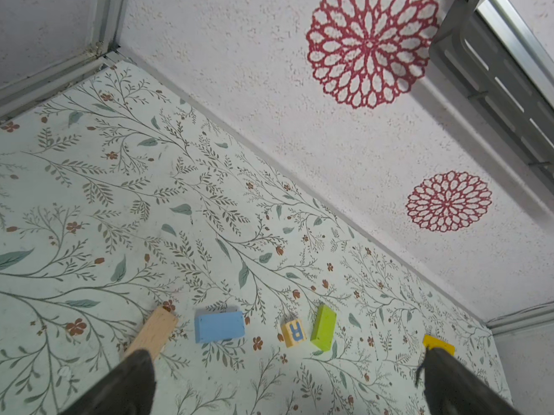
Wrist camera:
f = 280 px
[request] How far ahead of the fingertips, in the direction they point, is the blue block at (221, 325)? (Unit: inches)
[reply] 8 in
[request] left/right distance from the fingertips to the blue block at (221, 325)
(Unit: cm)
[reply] left by 9 cm
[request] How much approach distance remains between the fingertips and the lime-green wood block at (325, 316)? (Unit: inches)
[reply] 11 in
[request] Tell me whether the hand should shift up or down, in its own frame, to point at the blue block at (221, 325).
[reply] down
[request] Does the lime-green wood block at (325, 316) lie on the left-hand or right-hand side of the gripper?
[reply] right
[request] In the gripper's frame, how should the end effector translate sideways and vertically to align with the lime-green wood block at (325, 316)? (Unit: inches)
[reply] right by 2 in; down by 11 in
